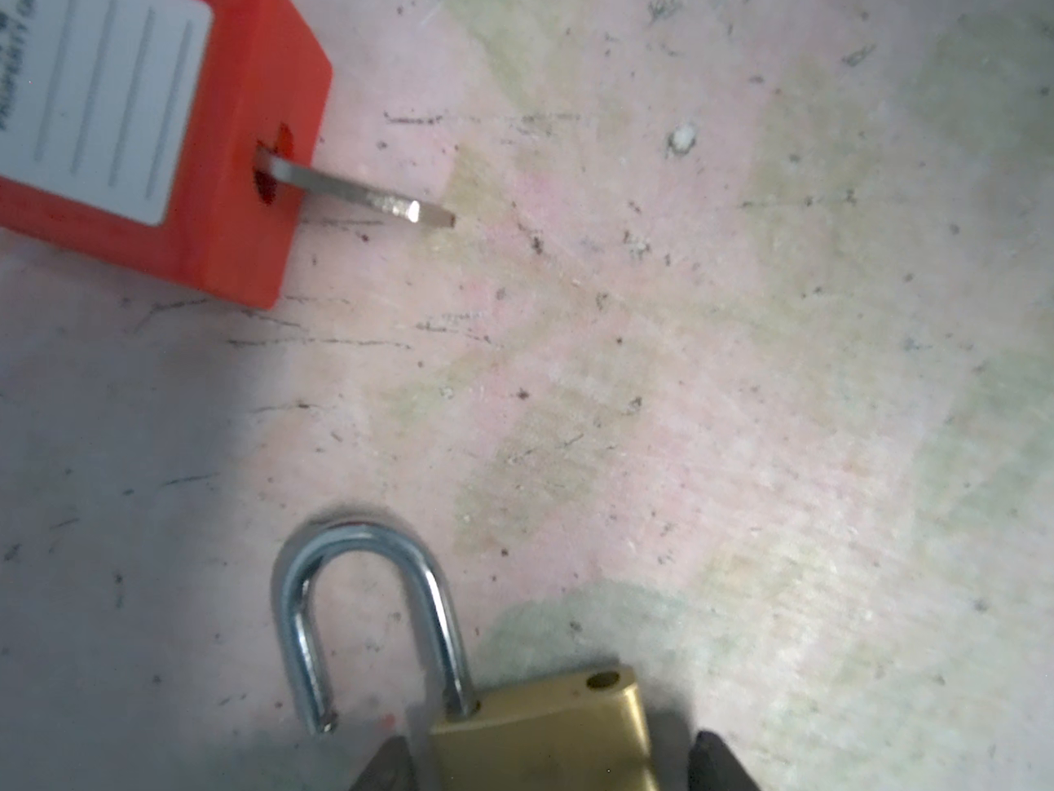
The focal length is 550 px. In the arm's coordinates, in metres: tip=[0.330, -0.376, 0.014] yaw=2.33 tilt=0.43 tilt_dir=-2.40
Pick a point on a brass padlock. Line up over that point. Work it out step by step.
Brass padlock: at (546, 745)
Spot straight below the gripper: (544, 761)
Gap right in the image ≈ 0.001 m
Gap up in the image ≈ 0.006 m
Image right, in the arm's axes = (cos(yaw), sin(yaw)) = (cos(2.33), sin(2.33)) = (-0.688, 0.725)
Image up, in the arm's axes = (-sin(yaw), cos(yaw)) = (-0.725, -0.688)
Move = gap right · image right + gap up · image up = 0.001 · (-0.688, 0.725) + 0.006 · (-0.725, -0.688) = (-0.005, -0.003) m
Target = tip + move = (0.330, -0.376) + (-0.005, -0.003) = (0.325, -0.379) m
Distance to move = √((-0.005)² + (-0.003)²) = 0.006 m
Lined up to begin with (within 0.02 m)? 0.006 < 0.02, so yes
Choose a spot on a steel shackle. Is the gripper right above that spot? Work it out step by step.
Steel shackle: at (334, 537)
Spot straight below the gripper: (544, 761)
Gap right in the image ≈ -0.036 m
Gap up in the image ≈ 0.037 m
Image right, in the arm's axes = (cos(yaw), sin(yaw)) = (cos(2.33), sin(2.33)) = (-0.688, 0.725)
Image up, in the arm's axes = (-sin(yaw), cos(yaw)) = (-0.725, -0.688)
Move = gap right · image right + gap up · image up = -0.036 · (-0.688, 0.725) + 0.037 · (-0.725, -0.688) = (-0.002, -0.052) m
Target = tip + move = (0.330, -0.376) + (-0.002, -0.052) = (0.328, -0.428) m
Distance to move = √((-0.002)² + (-0.052)²) = 0.052 m
Lined up (within 0.02 m)? 0.052 ≥ 0.02, so no
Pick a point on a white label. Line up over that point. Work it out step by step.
White label: at (84, 45)
Spot straight below the gripper: (544, 761)
Gap right in the image ≈ -0.058 m
Gap up in the image ≈ 0.100 m
Image right, in the arm's axes = (cos(yaw), sin(yaw)) = (cos(2.33), sin(2.33)) = (-0.688, 0.725)
Image up, in the arm's axes = (-sin(yaw), cos(yaw)) = (-0.725, -0.688)
Move = gap right · image right + gap up · image up = -0.058 · (-0.688, 0.725) + 0.100 · (-0.725, -0.688) = (-0.033, -0.111) m
Target = tip + move = (0.330, -0.376) + (-0.033, -0.111) = (0.297, -0.487) m
Distance to move = √((-0.033)² + (-0.111)²) = 0.116 m
Lined up to begin with (within 0.02 m)? 0.116 ≥ 0.02, so no
